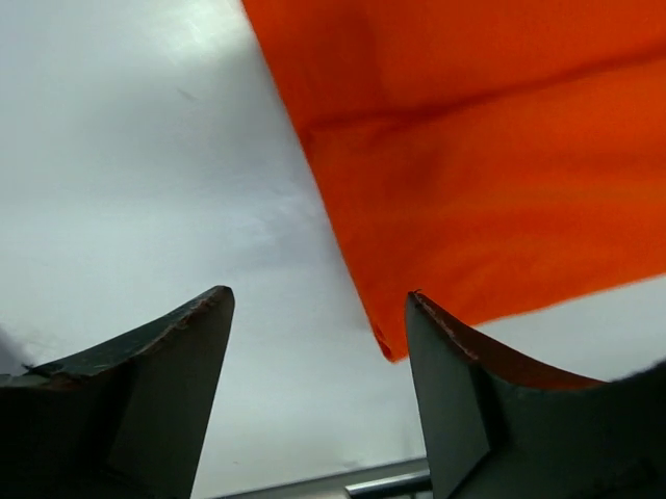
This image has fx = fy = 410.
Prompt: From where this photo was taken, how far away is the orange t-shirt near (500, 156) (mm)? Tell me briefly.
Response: Roughly 183 mm.

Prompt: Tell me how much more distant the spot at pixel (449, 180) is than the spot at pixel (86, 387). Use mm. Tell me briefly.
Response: 128 mm farther.

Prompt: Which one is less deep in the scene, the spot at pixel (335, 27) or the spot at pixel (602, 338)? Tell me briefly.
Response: It's the spot at pixel (335, 27).

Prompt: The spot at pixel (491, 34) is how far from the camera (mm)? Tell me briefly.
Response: Approximately 158 mm.

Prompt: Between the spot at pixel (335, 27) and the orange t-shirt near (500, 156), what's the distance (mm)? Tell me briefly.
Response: Close to 90 mm.

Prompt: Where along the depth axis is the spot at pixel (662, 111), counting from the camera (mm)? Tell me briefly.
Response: That's 176 mm.

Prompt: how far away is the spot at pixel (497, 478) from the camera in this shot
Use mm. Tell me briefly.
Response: I'd estimate 68 mm.

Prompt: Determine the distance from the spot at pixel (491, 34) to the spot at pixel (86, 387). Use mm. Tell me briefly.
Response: approx 175 mm

